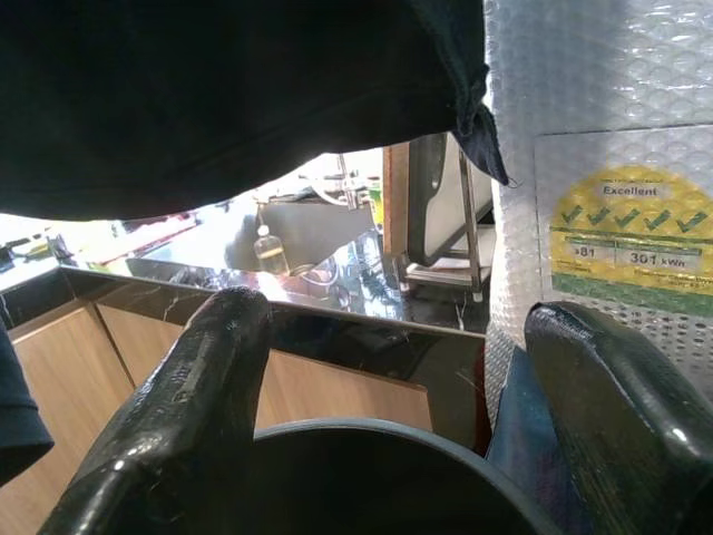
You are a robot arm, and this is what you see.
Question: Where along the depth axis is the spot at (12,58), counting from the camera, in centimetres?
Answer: It's roughly 14.9 cm from the lens.

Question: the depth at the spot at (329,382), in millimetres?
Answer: Somewhere near 658 mm.

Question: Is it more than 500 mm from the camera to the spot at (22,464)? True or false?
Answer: False.

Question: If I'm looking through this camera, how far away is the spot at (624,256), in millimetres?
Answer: Its depth is about 246 mm.

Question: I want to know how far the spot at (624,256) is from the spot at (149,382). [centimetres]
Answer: Roughly 25.3 cm in a straight line.

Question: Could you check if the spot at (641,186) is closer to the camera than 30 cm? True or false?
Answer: True.

